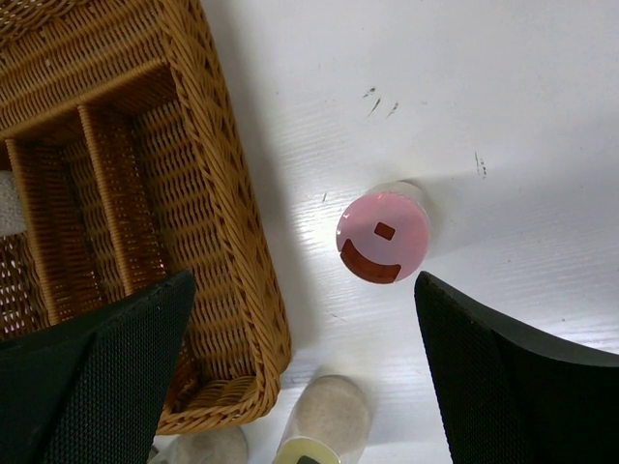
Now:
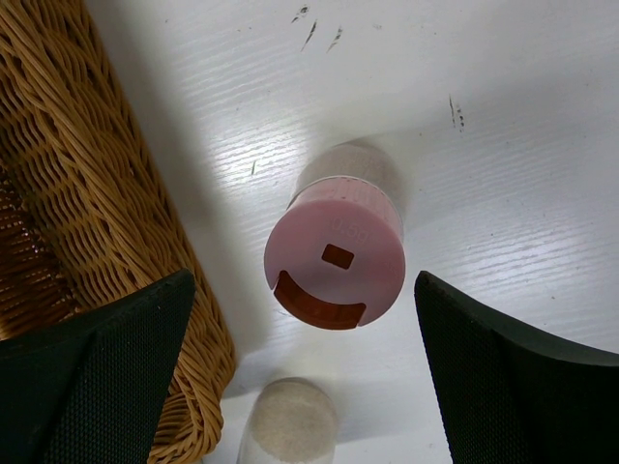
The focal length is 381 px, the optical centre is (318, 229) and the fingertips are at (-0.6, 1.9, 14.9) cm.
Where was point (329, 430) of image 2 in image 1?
[363, 423]
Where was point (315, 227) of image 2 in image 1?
[371, 210]
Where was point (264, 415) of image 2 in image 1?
[309, 402]
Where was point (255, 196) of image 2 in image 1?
[324, 218]
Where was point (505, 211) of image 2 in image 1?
[520, 242]
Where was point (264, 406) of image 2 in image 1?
[310, 393]
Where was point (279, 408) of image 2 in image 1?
[322, 396]
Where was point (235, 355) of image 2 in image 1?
[291, 348]
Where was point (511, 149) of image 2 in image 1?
[523, 193]
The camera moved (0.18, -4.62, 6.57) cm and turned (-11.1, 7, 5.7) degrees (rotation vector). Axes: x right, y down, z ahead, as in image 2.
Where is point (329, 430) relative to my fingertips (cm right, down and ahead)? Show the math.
In image 1: (363, 423)
Lens distortion: small
Corrected for the turn = (363, 423) rotated by (11.1, -7, -5.7) degrees = (329, 334)
Shift in y = 334 − 430 = -96 px
Pixels from centre = 334 − 229 = 105 px
Depth = (focal length × move down − pixels from centre × move ahead) / shift = (381 × (-4.62) − 105 × 6.57) / (-96) = (-1760.22 − 689.85) / (-96) = -2450.07 / (-96) = 25.5 cm
Right of the camera ≈ 0.8 cm
Down from the camera ≈ 13.6 cm
Offset = (right, down, depth) − fingertips = (0.8, 13.6, 25.5) − (-0.6, 1.9, 14.9) = (1.4, 11.7, 10.6) cm
Between the fingers? no
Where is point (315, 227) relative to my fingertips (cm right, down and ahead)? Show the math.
In image 1: (371, 210)
Lens distortion: small
Corrected for the turn = (371, 210) rotated by (11.1, -7, -5.7) degrees = (319, 132)
Shift in y = 132 − 227 = -95 px
Pixels from centre = 132 − 229 = -97 px
Depth = (focal length × move down − pixels from centre × move ahead) / shift = (381 × (-4.62) − (-97) × 6.57) / (-95) = (-1760.22 − (-637.29)) / (-95) = -1122.93 / (-95) = 11.8 cm
Right of the camera = (x − centre x) × depth / focal length = (315 − 318) × 11.8 / 381 = -0.1 cm
Down from the camera = (y − centre y) × depth / focal length = (227 − 229) × 11.8 / 381 = -0.1 cm
Offset = (right, down, depth) − fingertips = (-0.1, -0.1, 11.8) − (-0.6, 1.9, 14.9) = (0.5, -2.0, -3.1) cm
Between the fingers? no
